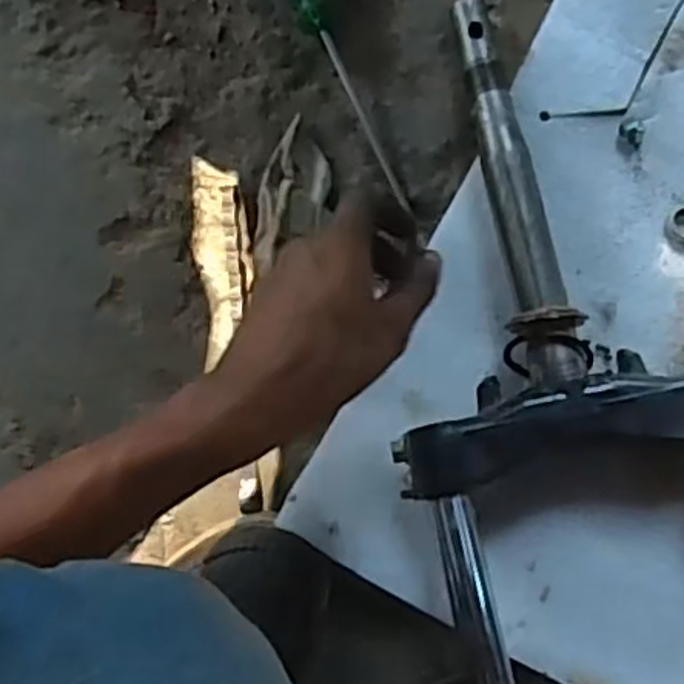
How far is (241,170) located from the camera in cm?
59.9

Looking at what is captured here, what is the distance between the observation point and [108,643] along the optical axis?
17.1cm

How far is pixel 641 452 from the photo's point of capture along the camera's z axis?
54.6 cm

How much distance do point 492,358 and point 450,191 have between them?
0.368ft

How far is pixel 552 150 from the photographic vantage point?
0.569 metres

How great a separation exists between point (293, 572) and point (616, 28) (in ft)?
1.318

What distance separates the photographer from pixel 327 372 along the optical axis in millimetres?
411

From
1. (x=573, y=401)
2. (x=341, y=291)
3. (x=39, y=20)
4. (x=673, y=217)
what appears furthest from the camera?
(x=39, y=20)

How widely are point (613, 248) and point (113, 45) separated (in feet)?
1.213

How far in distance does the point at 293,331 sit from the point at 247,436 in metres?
0.053

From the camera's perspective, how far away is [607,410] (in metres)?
0.503

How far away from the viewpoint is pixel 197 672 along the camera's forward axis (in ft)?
0.575

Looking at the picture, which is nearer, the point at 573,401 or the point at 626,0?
the point at 573,401

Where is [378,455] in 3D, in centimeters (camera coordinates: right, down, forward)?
(2.3, 7.1, 55.5)

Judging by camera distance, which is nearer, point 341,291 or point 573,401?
point 341,291

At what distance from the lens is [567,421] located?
1.664ft

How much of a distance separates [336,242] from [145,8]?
0.953 ft

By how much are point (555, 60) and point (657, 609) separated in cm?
35.1

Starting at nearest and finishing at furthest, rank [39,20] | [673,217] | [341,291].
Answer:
[341,291]
[673,217]
[39,20]

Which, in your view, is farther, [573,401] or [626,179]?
[626,179]

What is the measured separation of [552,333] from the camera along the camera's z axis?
0.534 m

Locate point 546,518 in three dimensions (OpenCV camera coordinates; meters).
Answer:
(0.126, 0.109, 0.545)

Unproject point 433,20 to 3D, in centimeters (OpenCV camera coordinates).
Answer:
(6.1, -21.5, 59.3)
